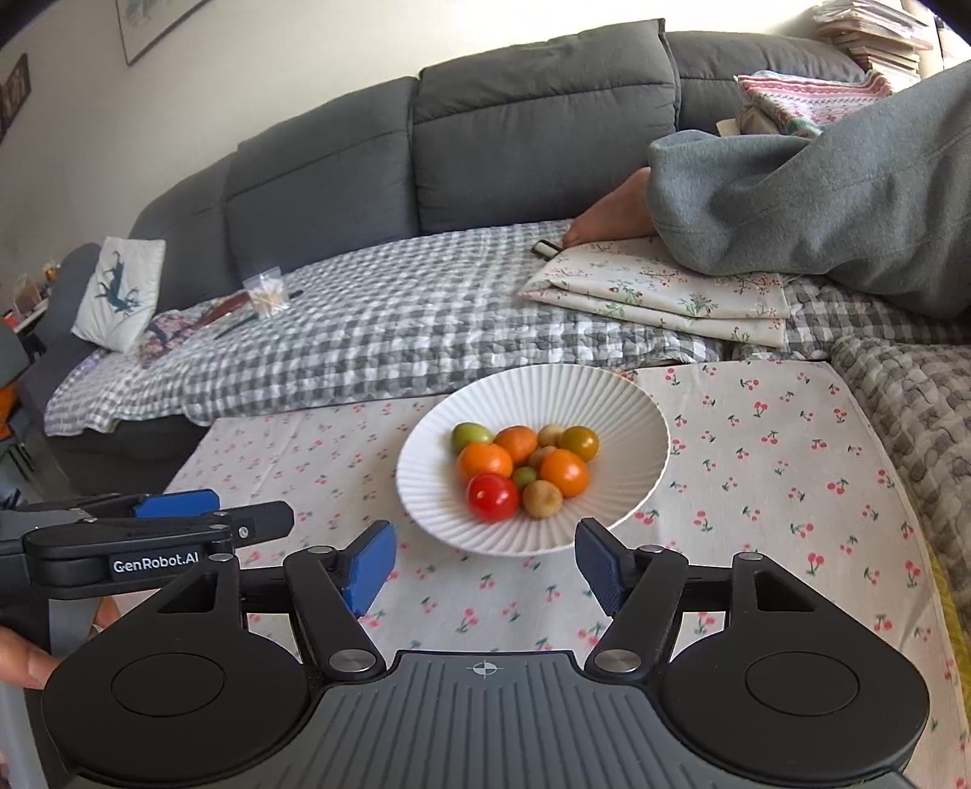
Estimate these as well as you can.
Q: Would a person carrying the cherry-print cloth at 777,467 over to the green fruit at 466,434 have to move it toward the right or the left side of the photo?
A: left
Q: In terms of the image's left and right, which way does the cherry-print cloth at 777,467 go to reach the yellow-orange tomato at 517,439?
A: left
Q: Looking at the gripper camera image, is the red tomato at 490,494 narrower than 5.5 centimeters? Return a boolean.
A: true
Q: Is the orange tomato at 564,470 narrow enough to fit between fingers that open to 2 centimeters? Return a boolean.
A: false
Q: The orange tomato at 564,470: which way does the cherry-print cloth at 777,467 have to move to get there, right or left?
A: left
